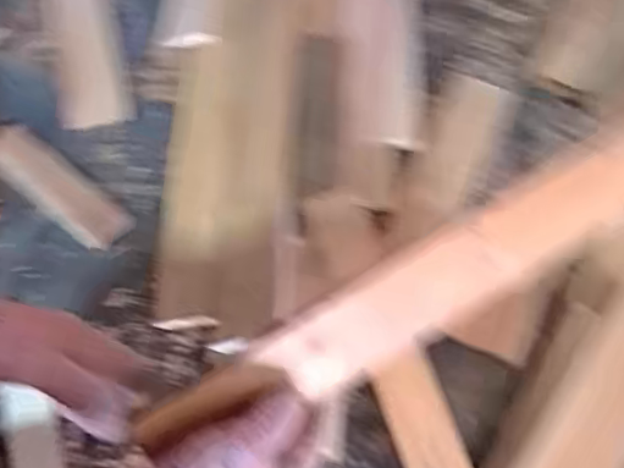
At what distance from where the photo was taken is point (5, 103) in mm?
871

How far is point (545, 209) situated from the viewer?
55.1 cm

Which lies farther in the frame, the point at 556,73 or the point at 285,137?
the point at 556,73

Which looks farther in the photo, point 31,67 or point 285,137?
point 31,67

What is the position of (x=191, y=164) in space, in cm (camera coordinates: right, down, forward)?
(-14.1, -8.1, 84.0)

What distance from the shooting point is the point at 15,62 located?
0.909 metres

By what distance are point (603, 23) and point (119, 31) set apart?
1.995 feet

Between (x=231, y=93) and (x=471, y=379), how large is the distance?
1.382ft

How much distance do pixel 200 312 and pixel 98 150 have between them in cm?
25.6

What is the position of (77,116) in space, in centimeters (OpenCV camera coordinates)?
(-27.9, -14.0, 85.0)

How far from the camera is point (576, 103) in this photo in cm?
88.0

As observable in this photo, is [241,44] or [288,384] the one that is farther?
[241,44]

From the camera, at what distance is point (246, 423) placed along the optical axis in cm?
47.7

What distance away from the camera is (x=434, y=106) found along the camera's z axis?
884 mm

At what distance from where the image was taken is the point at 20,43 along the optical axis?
93.4 centimetres

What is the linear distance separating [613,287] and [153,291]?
0.475m

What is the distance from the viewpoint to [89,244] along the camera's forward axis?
793mm

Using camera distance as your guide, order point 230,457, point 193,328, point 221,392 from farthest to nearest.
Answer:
1. point 193,328
2. point 221,392
3. point 230,457

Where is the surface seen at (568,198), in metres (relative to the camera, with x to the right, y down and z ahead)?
(0.190, -0.027, 0.554)

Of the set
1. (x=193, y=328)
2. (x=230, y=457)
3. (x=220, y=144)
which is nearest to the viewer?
(x=230, y=457)

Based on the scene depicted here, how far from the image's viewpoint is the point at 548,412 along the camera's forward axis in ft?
2.303

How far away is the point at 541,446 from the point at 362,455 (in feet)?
0.534

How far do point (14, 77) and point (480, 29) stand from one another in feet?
1.972
